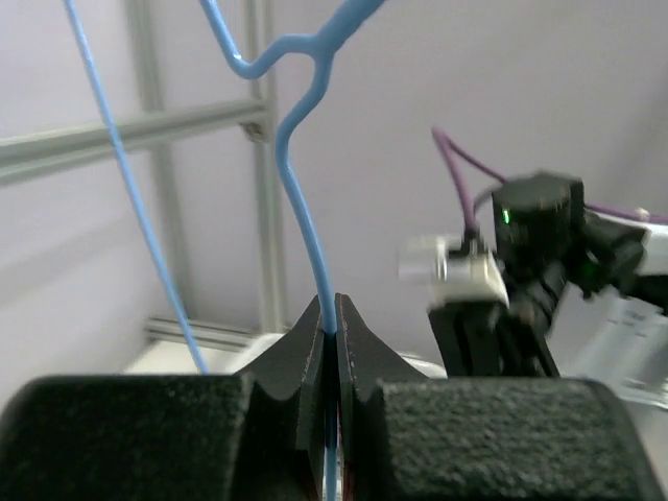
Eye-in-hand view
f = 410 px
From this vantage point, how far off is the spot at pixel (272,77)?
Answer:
0.660 m
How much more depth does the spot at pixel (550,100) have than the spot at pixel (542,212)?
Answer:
0.346 m
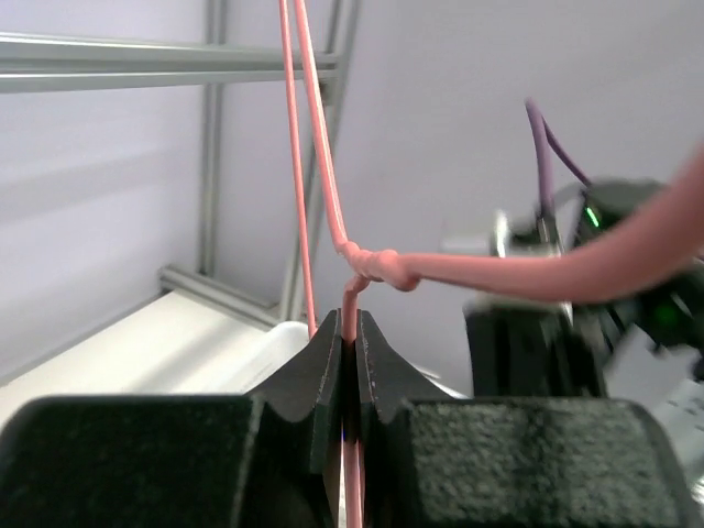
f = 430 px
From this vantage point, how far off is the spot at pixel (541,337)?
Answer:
0.233 m
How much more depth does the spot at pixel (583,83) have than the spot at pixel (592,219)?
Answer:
0.323 m
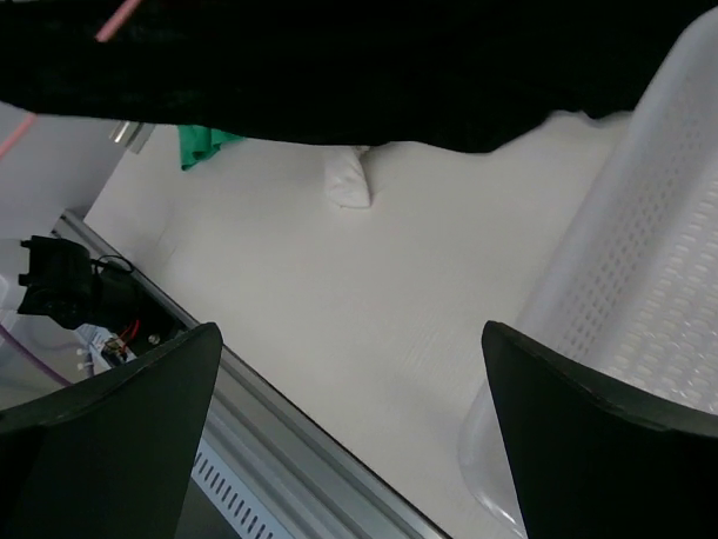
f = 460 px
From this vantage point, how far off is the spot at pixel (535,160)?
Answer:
0.423 m
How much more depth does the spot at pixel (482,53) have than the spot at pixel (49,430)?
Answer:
0.386 m
